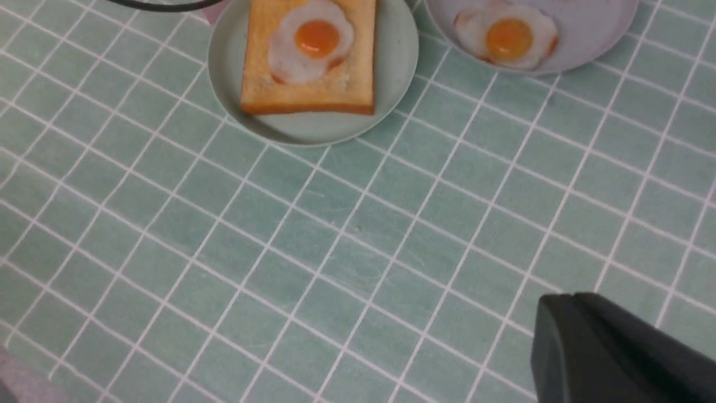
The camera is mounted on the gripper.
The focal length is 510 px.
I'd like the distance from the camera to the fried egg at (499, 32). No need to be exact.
About 45 centimeters.
